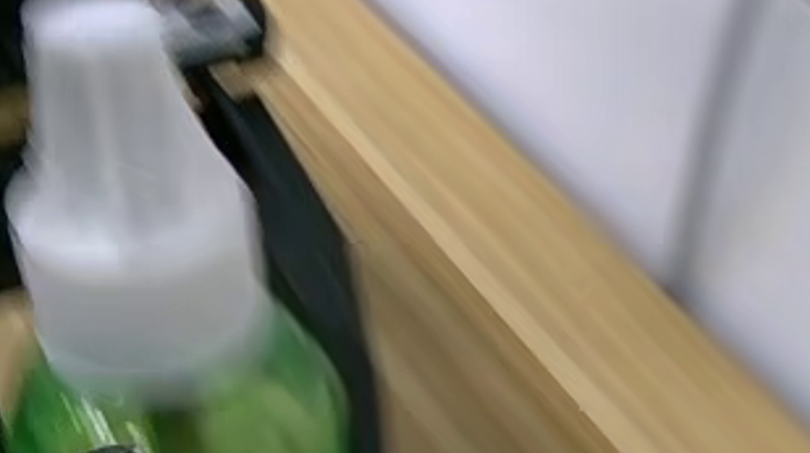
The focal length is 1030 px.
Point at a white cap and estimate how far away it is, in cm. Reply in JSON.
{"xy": [135, 231], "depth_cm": 10.9}
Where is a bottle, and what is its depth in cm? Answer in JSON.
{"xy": [169, 357], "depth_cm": 12.0}
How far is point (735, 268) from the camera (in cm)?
34.1
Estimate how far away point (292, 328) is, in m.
0.138
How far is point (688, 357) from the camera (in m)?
0.310
